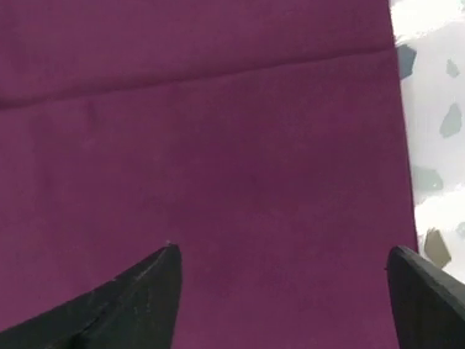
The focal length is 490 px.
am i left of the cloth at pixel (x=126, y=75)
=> no
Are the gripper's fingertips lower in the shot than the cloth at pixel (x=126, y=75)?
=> yes
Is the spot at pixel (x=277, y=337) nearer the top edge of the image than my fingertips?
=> no
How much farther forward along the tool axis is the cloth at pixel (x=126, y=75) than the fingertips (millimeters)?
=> 105
